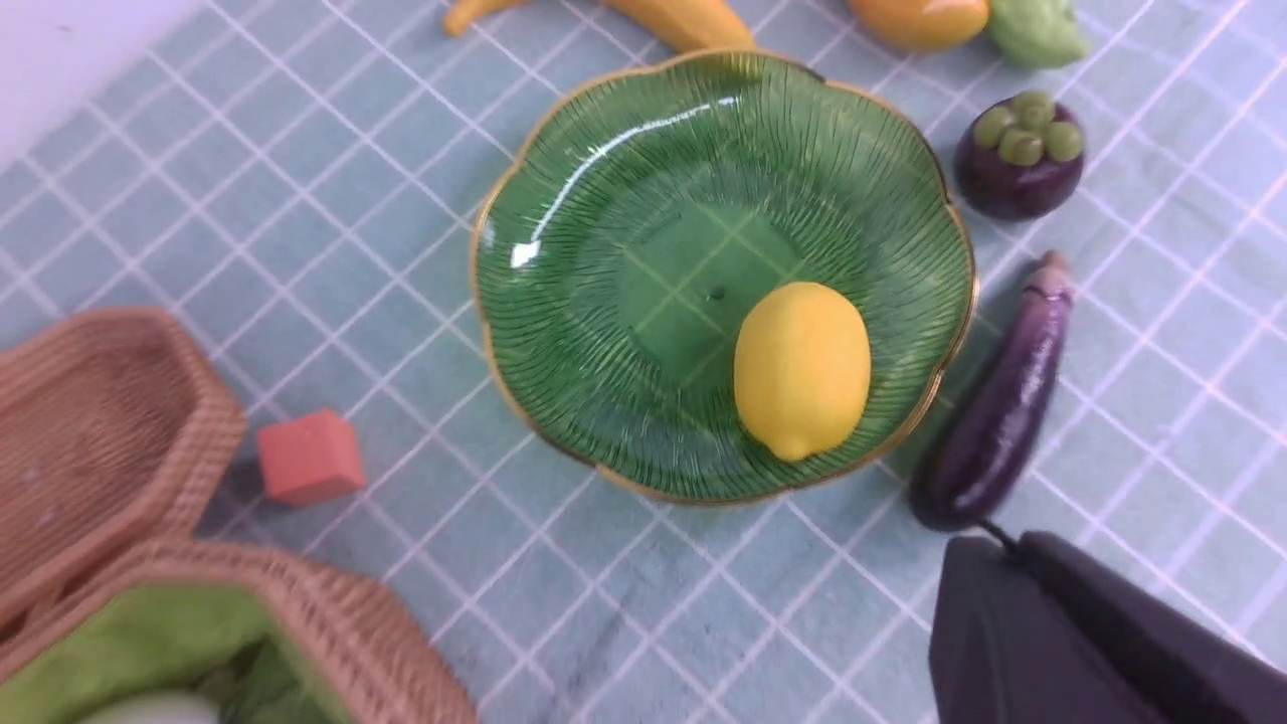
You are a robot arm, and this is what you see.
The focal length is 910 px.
Reading the picture like a line of English text, which of the orange-red cube at [310, 459] or the yellow lemon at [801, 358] would you reach last?
The yellow lemon
To pass between the yellow lemon and the orange-red cube at [310, 459] without going around either, which side of the orange-red cube at [310, 459] should the fingers skim past, left or right?
Right
If a hand at the photo's centre retreats from the wicker basket at [123, 423], does it go right or left?
Right
